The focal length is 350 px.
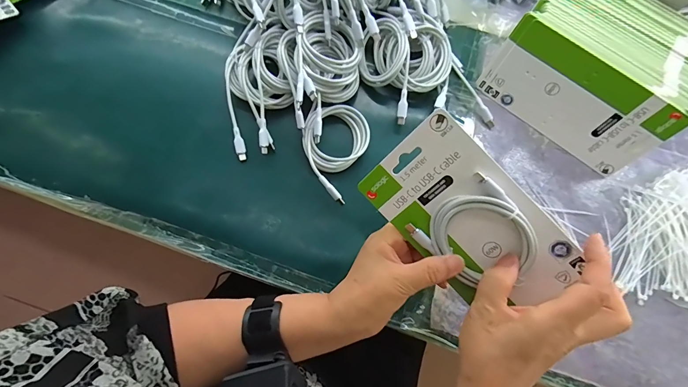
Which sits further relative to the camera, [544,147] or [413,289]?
[544,147]

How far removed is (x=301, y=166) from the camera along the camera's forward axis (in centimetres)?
41.4

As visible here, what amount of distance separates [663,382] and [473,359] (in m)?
0.254

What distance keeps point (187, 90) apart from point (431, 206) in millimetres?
338

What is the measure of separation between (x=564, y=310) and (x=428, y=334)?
152 millimetres

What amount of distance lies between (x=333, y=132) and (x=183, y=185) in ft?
0.629

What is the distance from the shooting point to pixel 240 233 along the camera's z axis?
15.40 inches

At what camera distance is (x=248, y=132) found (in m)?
0.423

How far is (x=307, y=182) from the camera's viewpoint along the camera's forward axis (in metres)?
0.410

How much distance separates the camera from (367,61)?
0.458 m

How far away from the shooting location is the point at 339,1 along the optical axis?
0.412 meters

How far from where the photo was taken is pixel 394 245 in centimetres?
31.0

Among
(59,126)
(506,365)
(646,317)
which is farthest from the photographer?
(59,126)

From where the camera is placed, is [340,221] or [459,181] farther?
[340,221]

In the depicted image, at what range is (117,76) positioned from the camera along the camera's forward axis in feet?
1.440

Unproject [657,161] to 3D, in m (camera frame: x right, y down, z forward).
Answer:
(0.379, -0.039, 0.417)

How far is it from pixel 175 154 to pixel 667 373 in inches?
23.21

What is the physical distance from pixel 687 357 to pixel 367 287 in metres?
0.354

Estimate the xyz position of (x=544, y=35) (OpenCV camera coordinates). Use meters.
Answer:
(0.214, -0.169, 0.369)

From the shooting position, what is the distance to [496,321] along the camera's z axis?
10.17 inches

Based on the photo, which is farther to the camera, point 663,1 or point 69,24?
point 69,24

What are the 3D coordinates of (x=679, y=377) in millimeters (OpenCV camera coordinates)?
(341, 188, 352)

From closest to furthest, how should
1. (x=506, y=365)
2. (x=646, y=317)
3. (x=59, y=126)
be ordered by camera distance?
(x=506, y=365) → (x=646, y=317) → (x=59, y=126)
